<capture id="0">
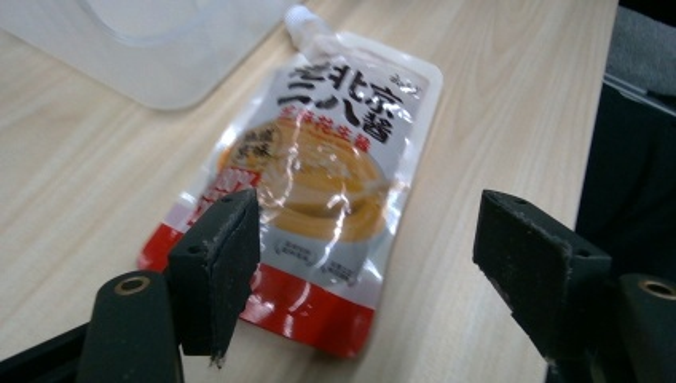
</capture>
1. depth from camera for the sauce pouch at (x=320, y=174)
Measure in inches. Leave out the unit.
5.8
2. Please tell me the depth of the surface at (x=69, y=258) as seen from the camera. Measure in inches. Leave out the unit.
5.4
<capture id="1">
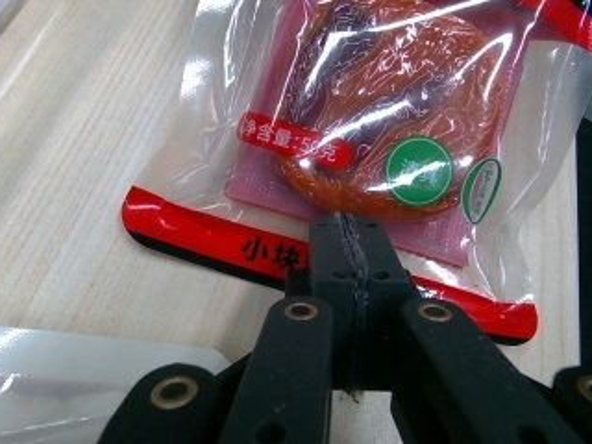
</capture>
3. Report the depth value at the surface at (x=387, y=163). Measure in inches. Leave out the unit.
4.1
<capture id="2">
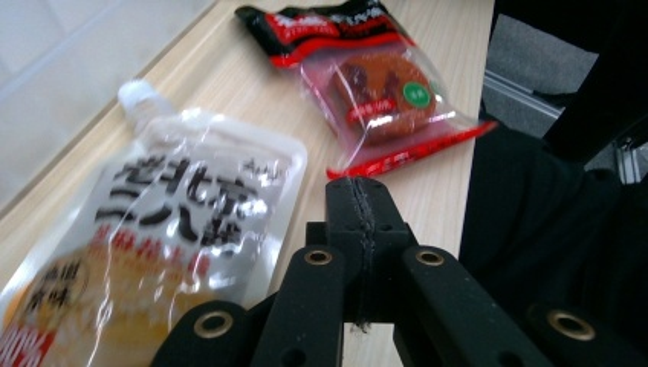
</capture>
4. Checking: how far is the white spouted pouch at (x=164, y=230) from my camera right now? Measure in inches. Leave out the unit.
5.1
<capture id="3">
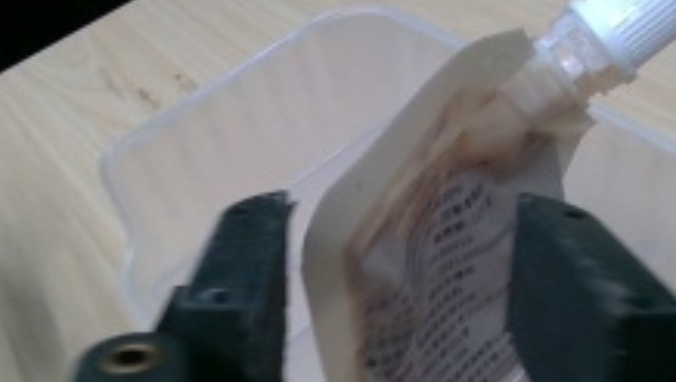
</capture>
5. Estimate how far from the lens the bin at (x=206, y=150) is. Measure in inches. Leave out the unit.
10.2
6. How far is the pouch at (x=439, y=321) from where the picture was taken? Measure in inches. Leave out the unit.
6.1
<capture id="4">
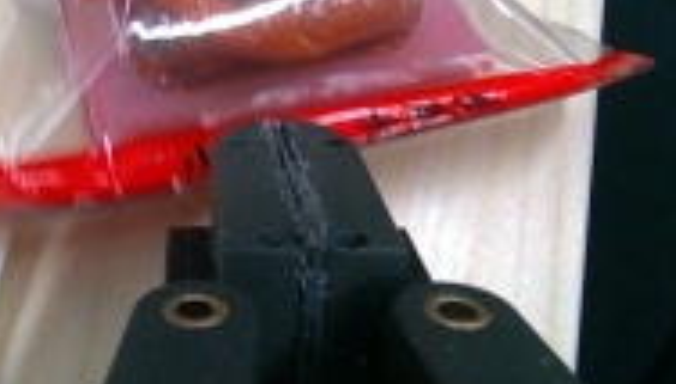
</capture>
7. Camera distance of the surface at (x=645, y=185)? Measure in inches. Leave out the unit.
9.9
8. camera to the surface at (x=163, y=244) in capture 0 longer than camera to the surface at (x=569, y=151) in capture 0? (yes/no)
No.
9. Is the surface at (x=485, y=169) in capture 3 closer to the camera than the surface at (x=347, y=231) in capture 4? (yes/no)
No.
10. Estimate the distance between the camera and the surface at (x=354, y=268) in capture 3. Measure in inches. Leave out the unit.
5.0
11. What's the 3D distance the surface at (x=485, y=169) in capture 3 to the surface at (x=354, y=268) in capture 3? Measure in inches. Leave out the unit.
1.5
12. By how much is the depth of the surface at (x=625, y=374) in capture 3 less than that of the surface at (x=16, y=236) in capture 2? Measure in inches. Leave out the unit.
2.5
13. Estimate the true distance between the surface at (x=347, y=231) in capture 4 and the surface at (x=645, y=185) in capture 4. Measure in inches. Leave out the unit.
7.7
